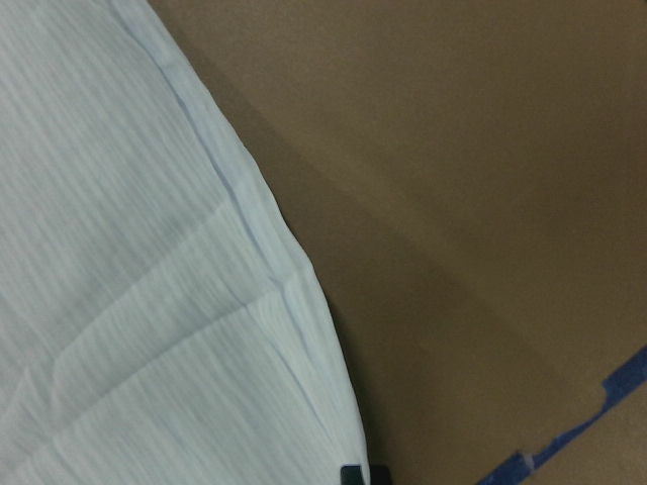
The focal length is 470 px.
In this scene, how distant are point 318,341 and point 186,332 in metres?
0.057

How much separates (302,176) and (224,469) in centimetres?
12.7

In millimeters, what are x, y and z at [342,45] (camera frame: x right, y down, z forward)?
(7, -84, 202)

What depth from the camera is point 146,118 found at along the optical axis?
0.208 metres

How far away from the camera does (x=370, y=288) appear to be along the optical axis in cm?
19.4

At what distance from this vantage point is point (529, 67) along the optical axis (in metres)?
0.193

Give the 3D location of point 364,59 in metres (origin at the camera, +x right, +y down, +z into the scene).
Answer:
(0.017, -0.078, 0.200)

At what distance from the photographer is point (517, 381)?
0.186 meters

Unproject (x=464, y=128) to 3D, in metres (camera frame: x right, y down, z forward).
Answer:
(0.058, -0.047, 0.194)

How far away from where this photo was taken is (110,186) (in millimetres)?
207

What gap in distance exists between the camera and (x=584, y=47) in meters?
0.191

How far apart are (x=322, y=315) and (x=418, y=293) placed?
0.040 m

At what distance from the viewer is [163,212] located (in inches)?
8.02

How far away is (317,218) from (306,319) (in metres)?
0.042

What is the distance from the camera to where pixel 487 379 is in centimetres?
18.7

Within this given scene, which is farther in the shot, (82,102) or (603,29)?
(82,102)

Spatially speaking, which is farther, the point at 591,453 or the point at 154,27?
the point at 154,27

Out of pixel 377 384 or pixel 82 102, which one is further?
pixel 82 102

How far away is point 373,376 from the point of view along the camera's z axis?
19.2 centimetres

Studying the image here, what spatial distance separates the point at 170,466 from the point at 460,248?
152 millimetres

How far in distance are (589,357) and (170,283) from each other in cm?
17.4
